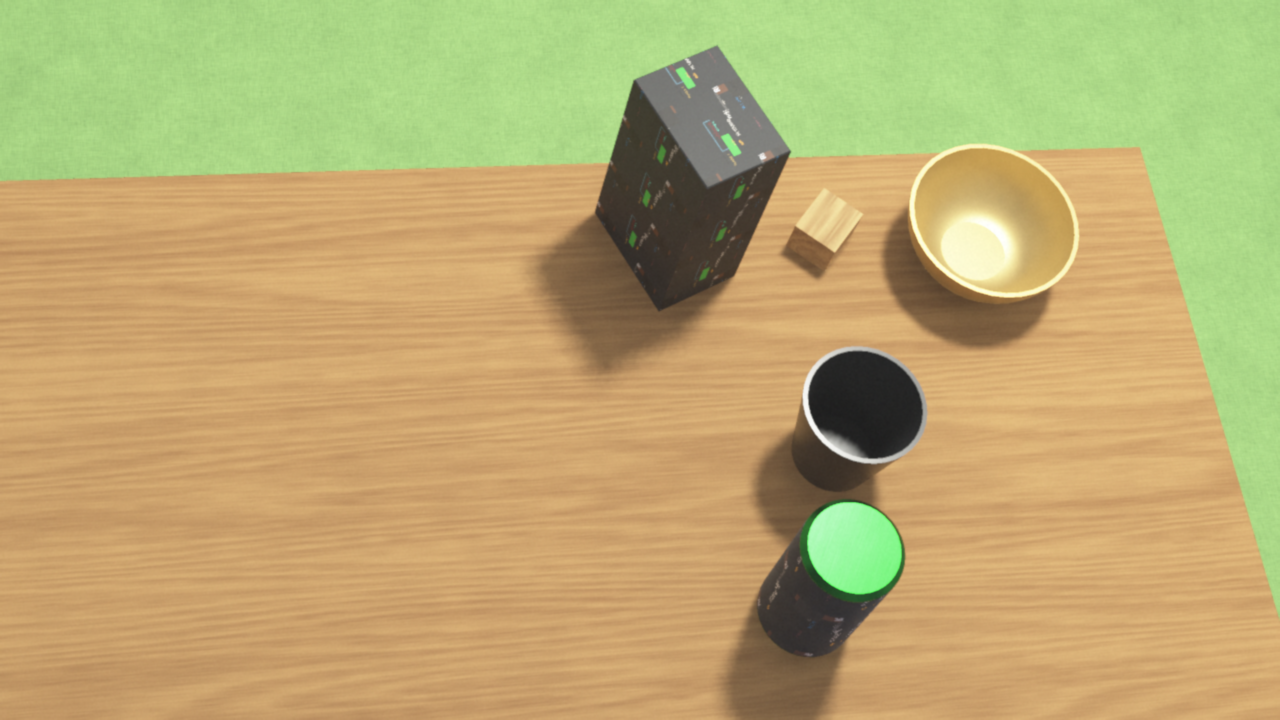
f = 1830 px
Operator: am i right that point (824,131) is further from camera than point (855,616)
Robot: Yep
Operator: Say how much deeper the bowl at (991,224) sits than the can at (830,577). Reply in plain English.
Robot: Roughly 0.9 feet.
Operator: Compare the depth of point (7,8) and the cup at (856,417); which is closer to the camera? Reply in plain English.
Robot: The cup at (856,417) sits closer.
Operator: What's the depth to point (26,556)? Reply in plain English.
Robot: It's 3.7 feet away.
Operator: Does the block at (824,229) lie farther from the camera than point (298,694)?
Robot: Yep
